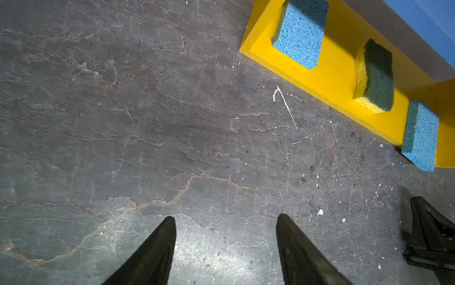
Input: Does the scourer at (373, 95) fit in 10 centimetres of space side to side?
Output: Yep
